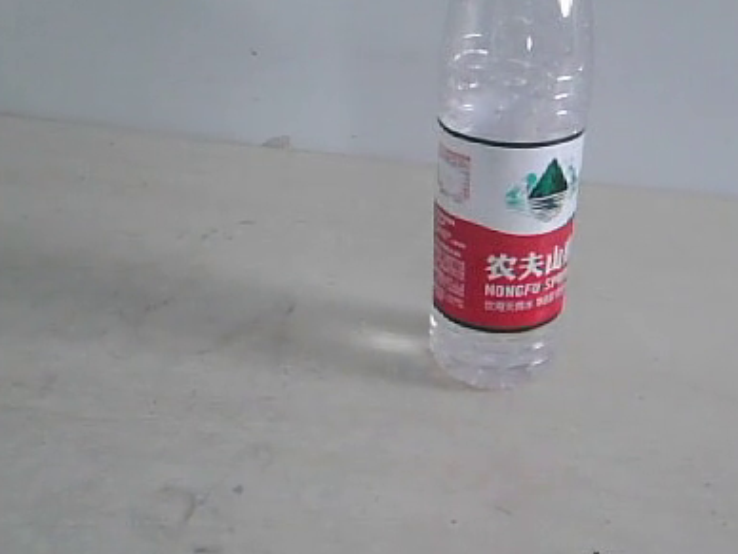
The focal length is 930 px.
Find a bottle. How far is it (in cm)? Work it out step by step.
Position in the image: (518, 39)
Edges: (437, 180), (578, 187)
Apparent span = √((578 - 437)² + (187 - 180)²) = 141 px
True span ≈ 6.1 cm
Distance = focal length × true span / apparent span = 930 × 6.1 / 141 = 40.2 cm
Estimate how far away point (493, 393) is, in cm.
45.5
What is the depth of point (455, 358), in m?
0.45
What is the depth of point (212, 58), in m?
0.65
